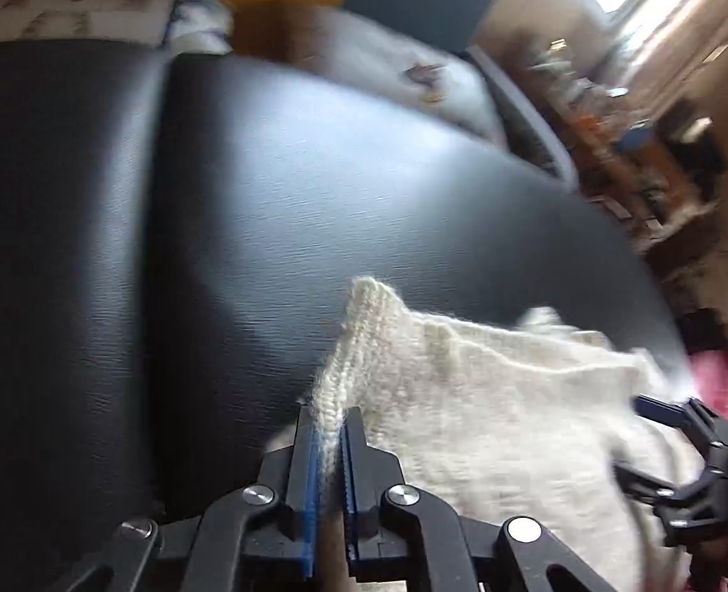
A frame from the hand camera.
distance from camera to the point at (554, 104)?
109.4 centimeters

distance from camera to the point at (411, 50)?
68.4 centimeters

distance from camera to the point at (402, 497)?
7.6 centimeters

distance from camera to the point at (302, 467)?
8.7 centimeters

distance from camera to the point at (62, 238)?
13.6 centimeters

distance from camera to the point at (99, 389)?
12.0 centimeters

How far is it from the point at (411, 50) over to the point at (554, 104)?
69.4 centimeters

